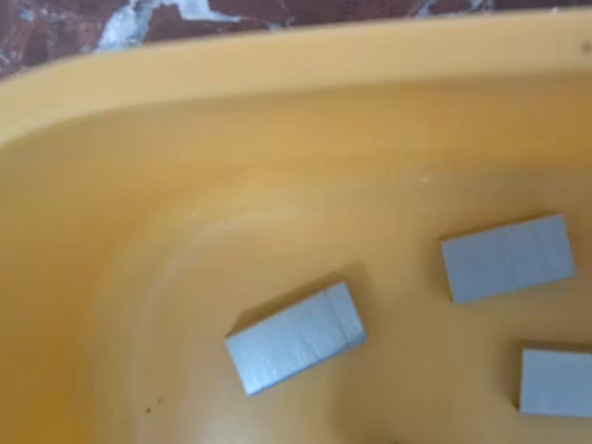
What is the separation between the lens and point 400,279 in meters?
0.114

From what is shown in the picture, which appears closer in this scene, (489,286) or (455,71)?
(455,71)

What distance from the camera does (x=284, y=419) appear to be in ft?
0.388

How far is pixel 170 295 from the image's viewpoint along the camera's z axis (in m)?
0.118

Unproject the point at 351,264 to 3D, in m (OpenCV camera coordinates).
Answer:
(0.012, 0.008, 0.115)

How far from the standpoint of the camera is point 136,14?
12.1 cm

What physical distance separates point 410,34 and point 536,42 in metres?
0.013

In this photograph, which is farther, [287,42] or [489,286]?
[489,286]

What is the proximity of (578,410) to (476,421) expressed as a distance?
0.069 feet

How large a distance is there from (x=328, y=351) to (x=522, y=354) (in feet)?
0.131

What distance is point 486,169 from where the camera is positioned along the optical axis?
110 millimetres

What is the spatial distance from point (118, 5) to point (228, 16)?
0.024 metres

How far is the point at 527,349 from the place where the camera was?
0.109 meters

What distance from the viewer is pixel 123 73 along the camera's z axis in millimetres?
56

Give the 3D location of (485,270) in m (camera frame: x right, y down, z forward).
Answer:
(0.039, 0.009, 0.108)

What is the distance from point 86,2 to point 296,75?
3.48 inches

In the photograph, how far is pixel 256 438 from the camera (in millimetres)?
119

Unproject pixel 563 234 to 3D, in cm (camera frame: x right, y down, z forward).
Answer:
(5.5, 0.2, 10.7)

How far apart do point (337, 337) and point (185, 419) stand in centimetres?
3.6

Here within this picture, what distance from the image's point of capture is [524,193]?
111 millimetres
